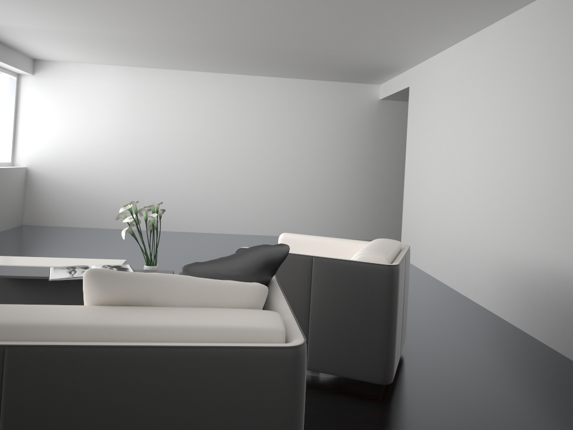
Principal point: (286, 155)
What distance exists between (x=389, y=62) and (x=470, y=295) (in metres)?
3.05

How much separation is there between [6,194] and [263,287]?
21.4ft

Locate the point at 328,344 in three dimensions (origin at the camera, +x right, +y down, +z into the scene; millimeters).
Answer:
(223, 994, 2596)

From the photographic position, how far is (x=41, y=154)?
7.45 meters

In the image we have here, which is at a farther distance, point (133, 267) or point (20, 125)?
point (20, 125)

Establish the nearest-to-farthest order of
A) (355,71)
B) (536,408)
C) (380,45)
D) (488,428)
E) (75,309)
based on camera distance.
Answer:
1. (75,309)
2. (488,428)
3. (536,408)
4. (380,45)
5. (355,71)

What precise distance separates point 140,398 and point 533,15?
12.5 feet

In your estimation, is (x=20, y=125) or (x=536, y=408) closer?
(x=536, y=408)

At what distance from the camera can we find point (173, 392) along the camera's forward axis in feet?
4.15

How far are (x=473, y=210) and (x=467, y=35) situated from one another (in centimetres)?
171

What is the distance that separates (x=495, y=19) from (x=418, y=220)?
2.56 m

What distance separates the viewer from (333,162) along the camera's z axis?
7.86 meters

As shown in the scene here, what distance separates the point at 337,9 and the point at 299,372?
137 inches

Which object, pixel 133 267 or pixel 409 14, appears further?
pixel 133 267

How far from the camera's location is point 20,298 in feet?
11.4

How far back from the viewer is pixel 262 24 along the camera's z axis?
191 inches

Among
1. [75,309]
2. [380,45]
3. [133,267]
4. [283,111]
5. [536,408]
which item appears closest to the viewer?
[75,309]

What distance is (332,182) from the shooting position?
309 inches

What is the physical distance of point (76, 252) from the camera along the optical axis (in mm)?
5597

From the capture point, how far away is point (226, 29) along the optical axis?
5.11m

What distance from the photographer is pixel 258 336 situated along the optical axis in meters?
1.35

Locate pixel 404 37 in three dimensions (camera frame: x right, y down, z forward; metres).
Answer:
(1.20, -1.21, 5.04)

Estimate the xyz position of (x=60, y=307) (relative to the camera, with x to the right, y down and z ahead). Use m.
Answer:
(-0.64, 0.43, 1.38)
